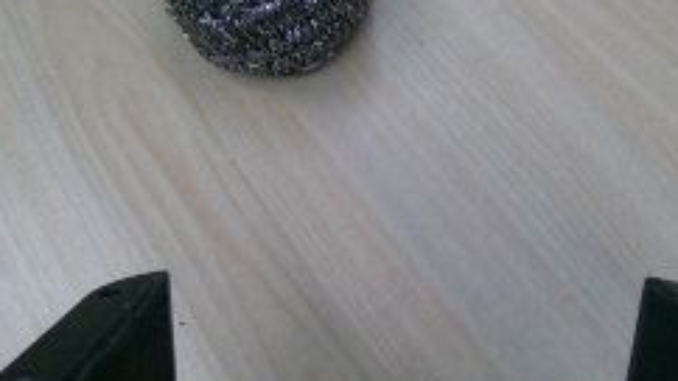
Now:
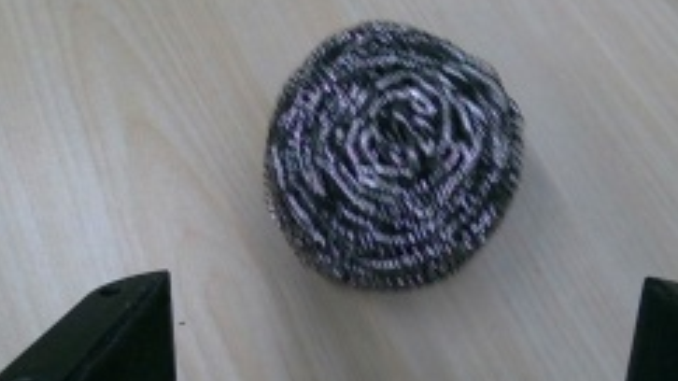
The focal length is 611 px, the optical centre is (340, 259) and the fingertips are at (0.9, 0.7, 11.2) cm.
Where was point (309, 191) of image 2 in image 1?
out of view
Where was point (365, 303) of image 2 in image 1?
[273, 94]
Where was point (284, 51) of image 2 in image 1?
out of view
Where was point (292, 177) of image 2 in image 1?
out of view
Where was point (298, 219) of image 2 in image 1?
out of view
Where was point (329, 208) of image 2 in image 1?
out of view
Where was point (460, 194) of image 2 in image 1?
out of view
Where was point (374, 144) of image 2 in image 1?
out of view
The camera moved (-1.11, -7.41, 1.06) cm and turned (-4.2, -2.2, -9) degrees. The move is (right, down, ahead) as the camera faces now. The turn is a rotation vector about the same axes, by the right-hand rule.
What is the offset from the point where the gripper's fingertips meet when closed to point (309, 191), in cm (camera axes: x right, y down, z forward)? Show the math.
In image 1: out of view, so can't triangulate
Estimated depth ≈ 13.1 cm
Right of the camera = (x - centre x) × depth / focal length = (309 - 340) × 13.1 / 611 = -0.7 cm
Down from the camera = (y - centre y) × depth / focal length = (191 - 259) × 13.1 / 611 = -1.5 cm
From the fingertips = (right, down, depth) - fingertips = (-0.7, -1.5, 13.1) - (0.9, 0.7, 11.2) = (-1.6, -2.2, 1.9) cm
Between the fingers? no
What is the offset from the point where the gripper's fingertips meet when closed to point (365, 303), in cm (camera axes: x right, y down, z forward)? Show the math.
In image 1: (273, 94)
Lens distortion: small
With the camera's turn undone = (273, 94) rotated by (4.2, 2.2, 9) degrees = (326, 39)
Shift in y = 39 - 303 = -264 px
Pixels from centre = 39 - 259 = -220 px
Depth = (focal length × move down - pixels from centre × move ahead) / shift = (611 × (-7.41) - (-220) × 1.06) / (-264) = (-4527.51 - (-233.2)) / (-264) = -4294.31 / (-264) = 16.3 cm
Right of the camera = (x - centre x) × depth / focal length = (365 - 340) × 16.3 / 611 = 0.7 cm
Down from the camera = (y - centre y) × depth / focal length = (303 - 259) × 16.3 / 611 = 1.2 cm
From the fingertips = (right, down, depth) - fingertips = (0.7, 1.2, 16.3) - (0.9, 0.7, 11.2) = (-0.2, 0.5, 5.1) cm
Between the fingers? no
